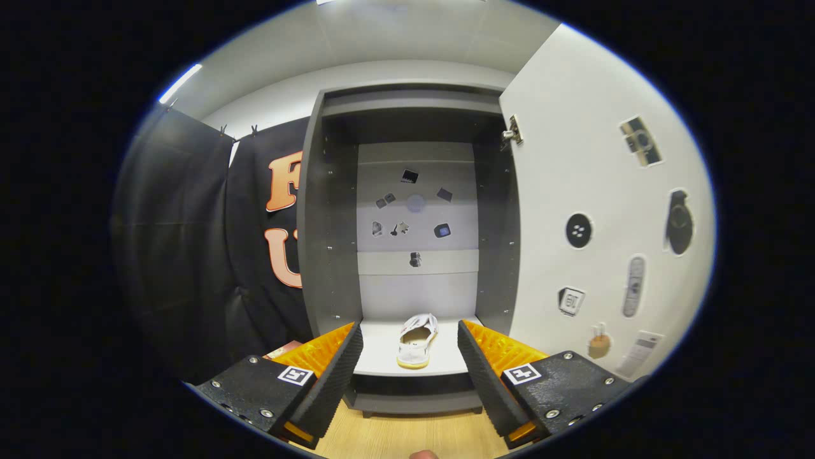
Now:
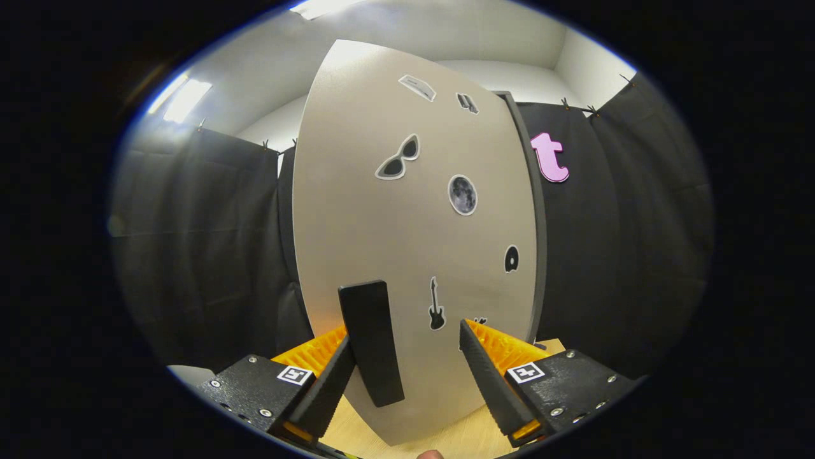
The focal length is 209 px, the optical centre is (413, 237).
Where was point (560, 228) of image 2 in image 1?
hidden
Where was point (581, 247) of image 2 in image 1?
hidden
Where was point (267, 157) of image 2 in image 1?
[221, 143]
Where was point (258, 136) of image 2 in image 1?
[219, 121]
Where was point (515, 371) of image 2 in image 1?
on the gripper
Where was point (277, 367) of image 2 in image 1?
on the gripper
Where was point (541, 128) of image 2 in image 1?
hidden
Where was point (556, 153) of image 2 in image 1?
hidden
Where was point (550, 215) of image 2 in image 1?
hidden
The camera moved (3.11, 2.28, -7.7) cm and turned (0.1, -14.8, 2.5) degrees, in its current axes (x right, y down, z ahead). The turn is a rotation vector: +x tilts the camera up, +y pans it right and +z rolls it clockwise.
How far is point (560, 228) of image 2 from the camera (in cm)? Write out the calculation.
Same point in image 1: hidden, so can't triangulate
Depth by eye ~ 68.3 cm
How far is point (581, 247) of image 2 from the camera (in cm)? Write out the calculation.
Same point in image 1: hidden, so can't triangulate
Depth by eye ~ 64.3 cm
